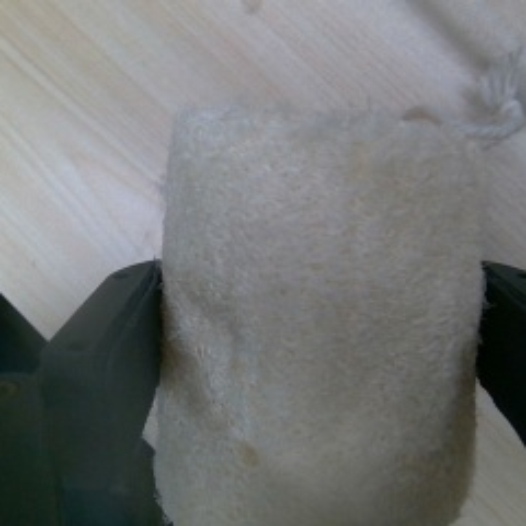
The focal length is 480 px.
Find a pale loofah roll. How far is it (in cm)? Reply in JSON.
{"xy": [323, 277], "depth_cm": 7.7}
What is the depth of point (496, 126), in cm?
12.8
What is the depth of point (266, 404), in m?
0.08
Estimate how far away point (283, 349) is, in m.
0.08
